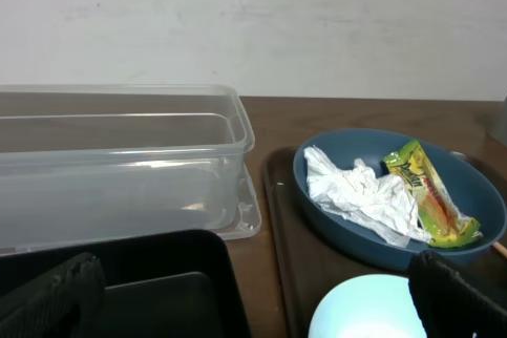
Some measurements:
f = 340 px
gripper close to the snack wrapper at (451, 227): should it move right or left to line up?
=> right
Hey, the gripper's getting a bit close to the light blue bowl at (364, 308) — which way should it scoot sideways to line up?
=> right
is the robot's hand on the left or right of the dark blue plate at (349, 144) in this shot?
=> left
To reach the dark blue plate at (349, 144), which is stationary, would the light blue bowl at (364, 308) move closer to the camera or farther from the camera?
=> farther
